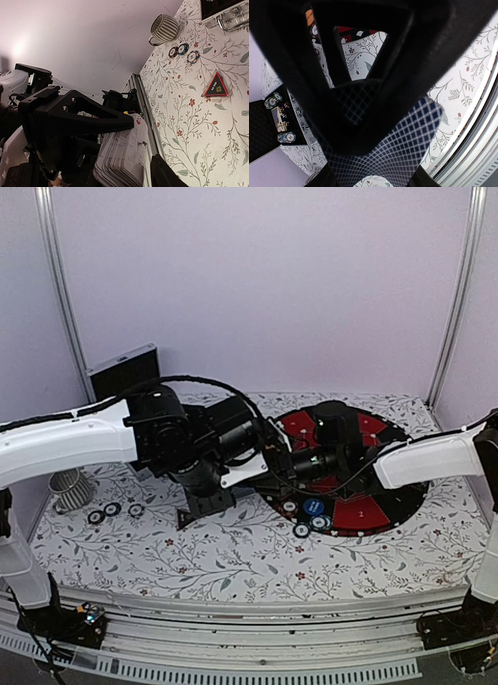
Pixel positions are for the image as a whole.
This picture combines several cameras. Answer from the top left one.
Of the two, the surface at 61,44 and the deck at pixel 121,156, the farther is the surface at 61,44.
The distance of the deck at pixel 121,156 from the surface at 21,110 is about 9.2 centimetres.
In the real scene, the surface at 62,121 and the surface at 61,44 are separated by 60.0 centimetres, point to point.
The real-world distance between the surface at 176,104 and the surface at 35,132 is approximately 31.7 centimetres.
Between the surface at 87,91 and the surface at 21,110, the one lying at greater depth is the surface at 87,91.
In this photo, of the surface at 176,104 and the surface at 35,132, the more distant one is the surface at 176,104.
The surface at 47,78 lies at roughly 36.5 centimetres from the camera.
